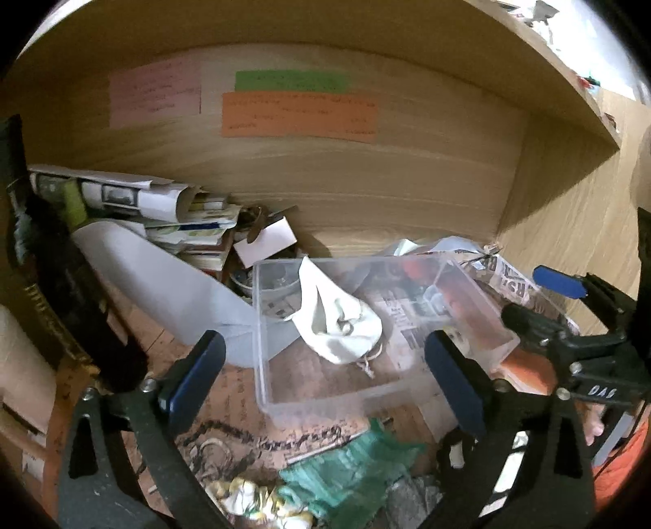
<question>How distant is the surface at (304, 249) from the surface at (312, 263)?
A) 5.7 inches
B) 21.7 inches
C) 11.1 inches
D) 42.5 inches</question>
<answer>A</answer>
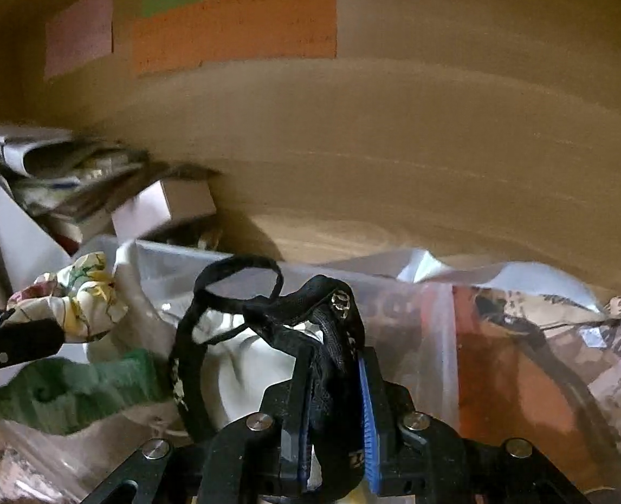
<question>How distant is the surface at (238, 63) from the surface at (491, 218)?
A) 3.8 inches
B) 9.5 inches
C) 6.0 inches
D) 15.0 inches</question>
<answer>B</answer>
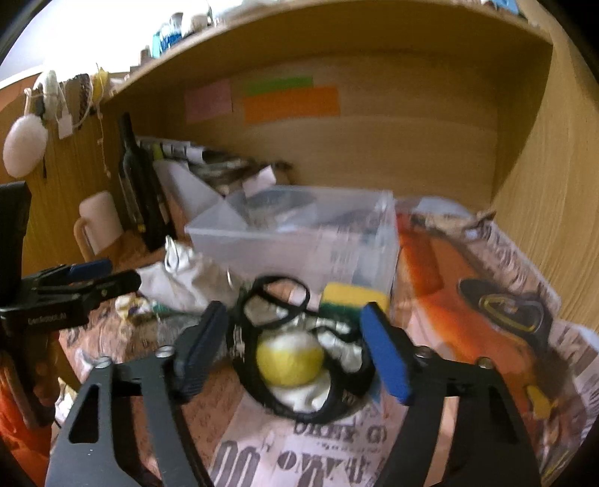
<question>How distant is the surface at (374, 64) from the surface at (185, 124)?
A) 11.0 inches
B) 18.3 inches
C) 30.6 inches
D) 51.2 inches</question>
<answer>B</answer>
